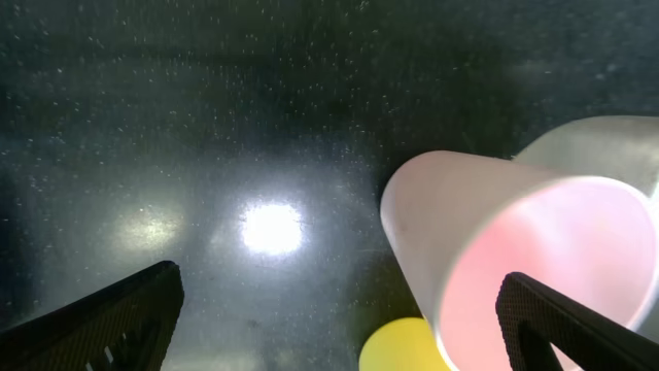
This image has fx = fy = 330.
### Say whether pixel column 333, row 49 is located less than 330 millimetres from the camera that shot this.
Yes.

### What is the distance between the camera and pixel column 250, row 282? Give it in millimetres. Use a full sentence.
The z-distance from the camera to pixel column 250, row 282 is 169 millimetres.

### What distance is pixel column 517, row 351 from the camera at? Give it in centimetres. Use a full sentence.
The camera is separated from pixel column 517, row 351 by 8.1 centimetres.

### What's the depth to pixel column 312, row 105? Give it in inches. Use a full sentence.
The range from the camera to pixel column 312, row 105 is 6.0 inches.

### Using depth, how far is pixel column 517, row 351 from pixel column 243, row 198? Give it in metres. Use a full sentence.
The segment joining pixel column 517, row 351 and pixel column 243, row 198 has a length of 0.120 metres.

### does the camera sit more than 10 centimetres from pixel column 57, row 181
Yes.

